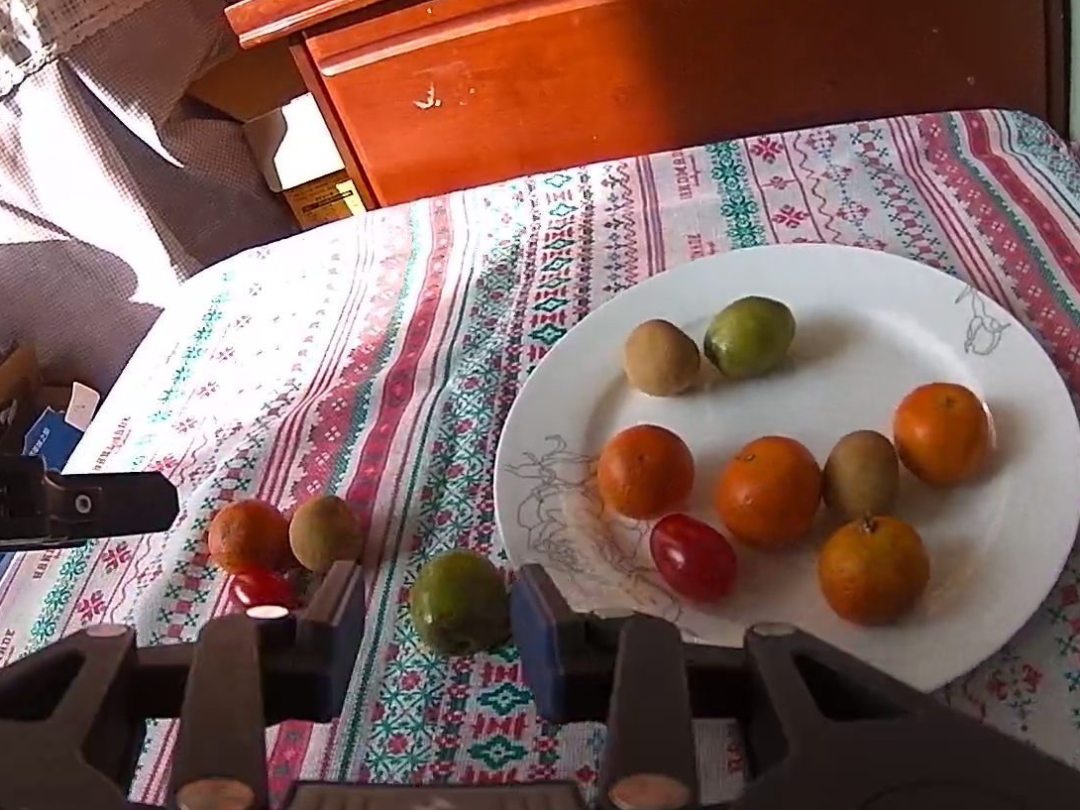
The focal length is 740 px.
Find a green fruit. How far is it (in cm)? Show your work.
Pixel: (458, 601)
Endpoints: (460, 550), (460, 656)
Size in pixels = 656 − 550 = 106 px
Actual size ≈ 3.2 cm
Distance from the camera = focal length × actual size ÷ size in pixels = 740 × 3.2 ÷ 106 = 22.3 cm
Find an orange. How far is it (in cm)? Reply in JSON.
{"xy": [248, 534], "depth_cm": 26.8}
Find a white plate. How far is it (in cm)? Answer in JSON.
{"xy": [1016, 336], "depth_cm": 20.2}
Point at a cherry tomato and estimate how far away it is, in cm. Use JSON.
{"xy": [694, 556], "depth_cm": 19.4}
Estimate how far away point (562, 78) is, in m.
0.374
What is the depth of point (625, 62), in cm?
35.8
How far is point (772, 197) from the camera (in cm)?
33.0
